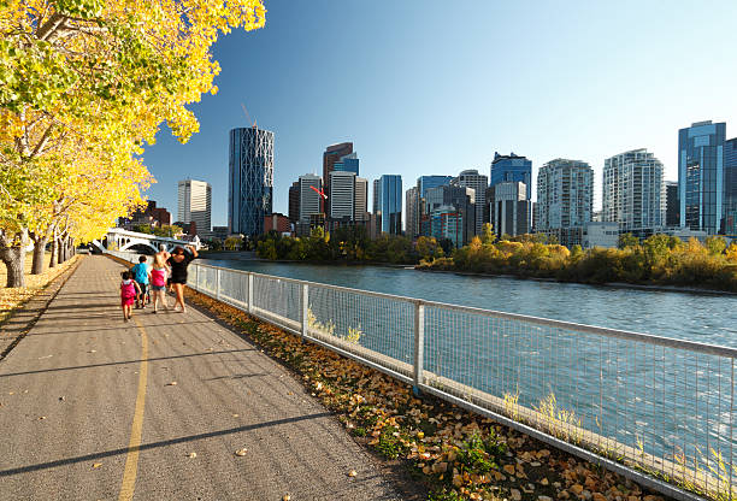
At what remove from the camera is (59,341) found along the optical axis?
26.2ft

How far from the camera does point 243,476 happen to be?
348 cm

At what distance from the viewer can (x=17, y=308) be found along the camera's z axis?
465 inches

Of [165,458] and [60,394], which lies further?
[60,394]

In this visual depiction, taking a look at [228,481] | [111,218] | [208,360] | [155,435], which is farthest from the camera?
[111,218]

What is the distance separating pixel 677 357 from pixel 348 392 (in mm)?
3892

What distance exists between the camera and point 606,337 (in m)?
3.81

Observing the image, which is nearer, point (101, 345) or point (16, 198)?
point (101, 345)

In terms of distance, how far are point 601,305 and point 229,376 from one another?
141ft

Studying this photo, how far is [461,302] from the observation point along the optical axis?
38281mm

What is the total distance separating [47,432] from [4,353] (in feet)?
14.5

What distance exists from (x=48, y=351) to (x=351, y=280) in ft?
168

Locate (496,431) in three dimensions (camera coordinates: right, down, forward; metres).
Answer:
(1.46, 2.07, 4.37)

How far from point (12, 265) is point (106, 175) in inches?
216

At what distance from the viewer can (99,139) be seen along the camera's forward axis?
896 centimetres

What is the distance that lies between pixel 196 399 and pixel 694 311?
46106 millimetres

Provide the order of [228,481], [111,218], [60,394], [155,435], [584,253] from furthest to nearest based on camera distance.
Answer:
[584,253] > [111,218] > [60,394] > [155,435] > [228,481]

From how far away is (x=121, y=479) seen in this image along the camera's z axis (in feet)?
11.1

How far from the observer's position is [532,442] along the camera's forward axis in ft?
13.6

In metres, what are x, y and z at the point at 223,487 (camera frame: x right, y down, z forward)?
(-1.26, 2.06, 3.33)

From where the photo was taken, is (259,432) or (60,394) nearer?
(259,432)

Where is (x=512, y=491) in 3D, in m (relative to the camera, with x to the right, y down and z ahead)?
(1.26, 2.11, 3.34)

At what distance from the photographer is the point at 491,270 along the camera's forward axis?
256 ft
